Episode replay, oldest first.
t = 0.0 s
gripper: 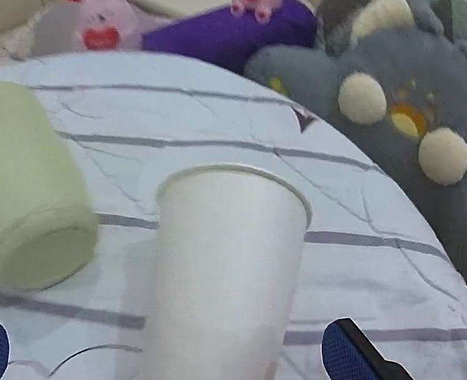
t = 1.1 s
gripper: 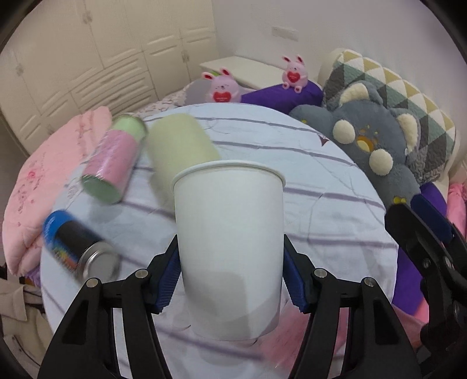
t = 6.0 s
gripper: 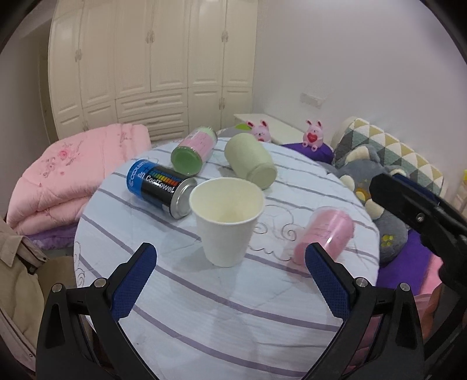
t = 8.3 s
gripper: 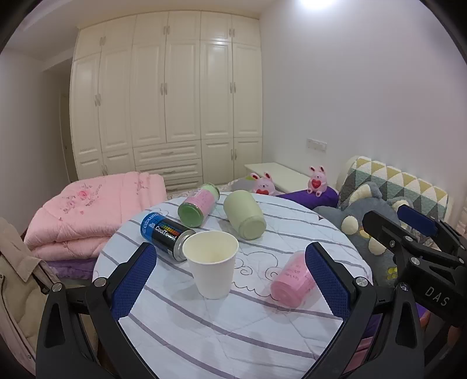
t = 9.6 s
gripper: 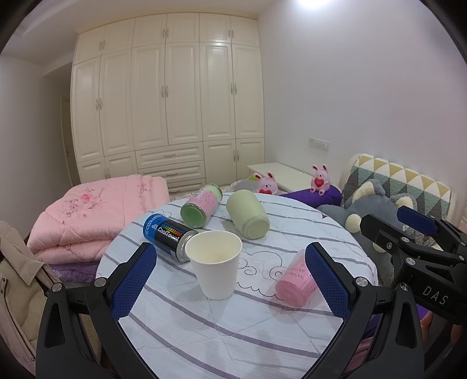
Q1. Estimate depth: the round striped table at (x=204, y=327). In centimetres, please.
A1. approximately 18.5 centimeters

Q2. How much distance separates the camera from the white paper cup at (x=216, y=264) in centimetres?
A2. approximately 19.2 centimeters

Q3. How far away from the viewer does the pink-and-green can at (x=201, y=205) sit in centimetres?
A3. approximately 39.8 centimeters

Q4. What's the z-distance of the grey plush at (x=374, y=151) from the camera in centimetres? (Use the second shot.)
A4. approximately 46.2 centimeters

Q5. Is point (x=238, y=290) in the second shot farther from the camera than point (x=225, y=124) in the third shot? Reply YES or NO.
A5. NO

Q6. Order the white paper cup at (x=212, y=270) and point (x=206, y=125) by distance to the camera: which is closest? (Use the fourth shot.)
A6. the white paper cup at (x=212, y=270)

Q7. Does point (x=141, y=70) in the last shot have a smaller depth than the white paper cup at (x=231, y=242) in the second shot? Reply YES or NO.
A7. NO

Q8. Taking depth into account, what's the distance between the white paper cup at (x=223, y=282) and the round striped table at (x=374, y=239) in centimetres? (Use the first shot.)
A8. approximately 12.5 centimeters

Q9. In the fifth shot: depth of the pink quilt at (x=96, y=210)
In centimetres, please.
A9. approximately 81.5 centimeters

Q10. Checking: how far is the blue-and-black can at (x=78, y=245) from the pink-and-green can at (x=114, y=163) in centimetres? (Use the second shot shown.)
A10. approximately 11.3 centimeters

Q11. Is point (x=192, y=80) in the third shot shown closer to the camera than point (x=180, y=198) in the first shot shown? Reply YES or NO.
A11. NO

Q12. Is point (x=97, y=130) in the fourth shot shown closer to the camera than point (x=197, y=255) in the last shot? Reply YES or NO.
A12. NO

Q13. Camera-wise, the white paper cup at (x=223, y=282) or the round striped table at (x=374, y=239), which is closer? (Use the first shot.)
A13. the white paper cup

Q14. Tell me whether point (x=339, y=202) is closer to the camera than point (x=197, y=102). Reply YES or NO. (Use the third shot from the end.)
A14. YES

